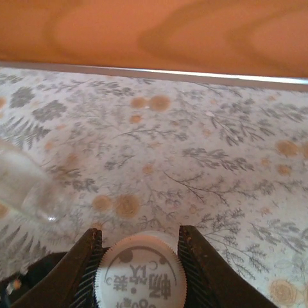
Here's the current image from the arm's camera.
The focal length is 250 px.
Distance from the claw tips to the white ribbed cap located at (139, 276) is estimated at 0.027 m.
